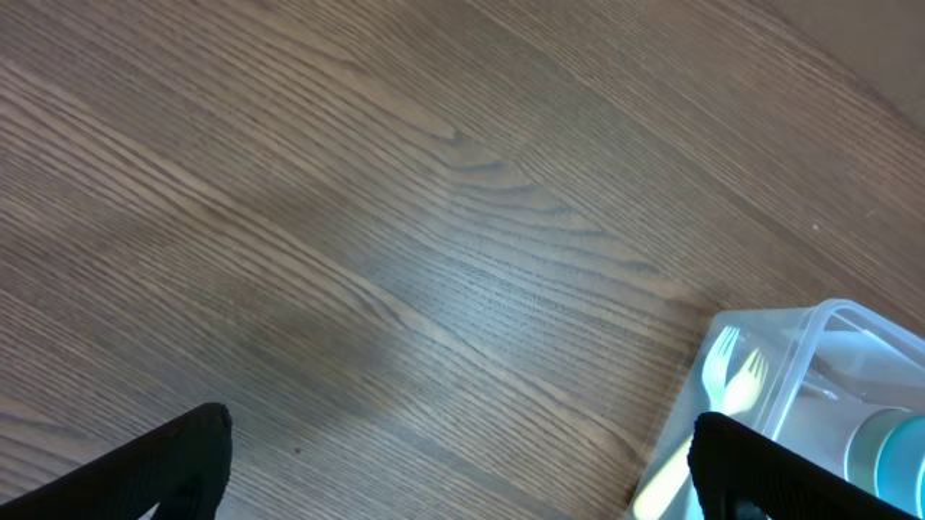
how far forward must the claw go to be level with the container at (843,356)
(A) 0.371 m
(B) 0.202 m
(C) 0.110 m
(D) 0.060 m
(B)
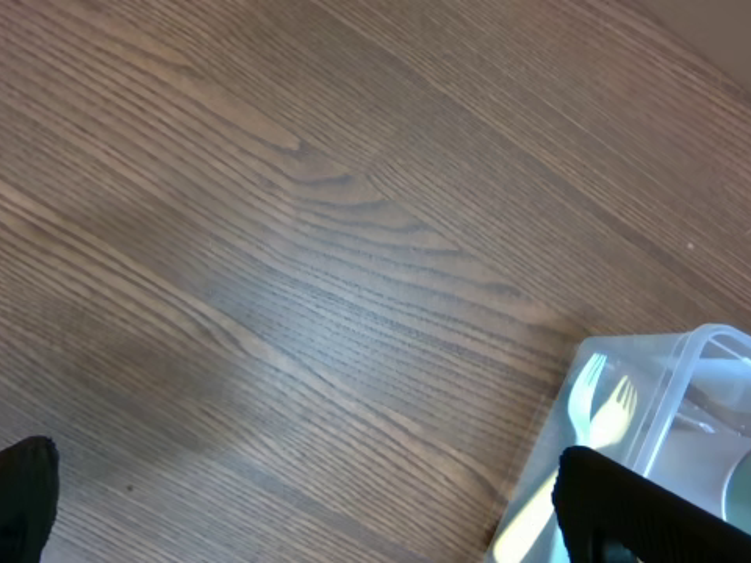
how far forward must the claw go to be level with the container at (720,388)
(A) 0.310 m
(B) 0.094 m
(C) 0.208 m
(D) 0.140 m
(C)
